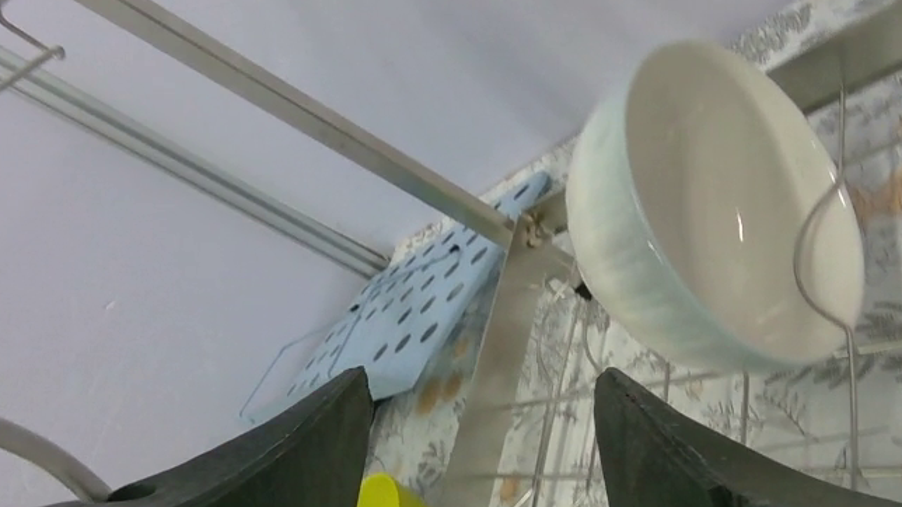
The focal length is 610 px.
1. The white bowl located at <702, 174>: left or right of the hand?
right
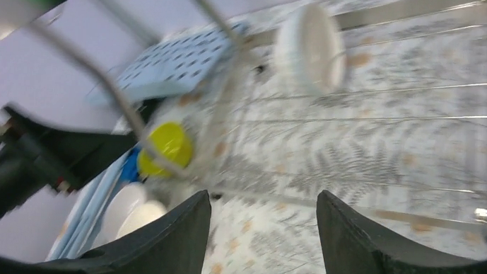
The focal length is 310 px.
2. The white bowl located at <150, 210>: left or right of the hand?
left
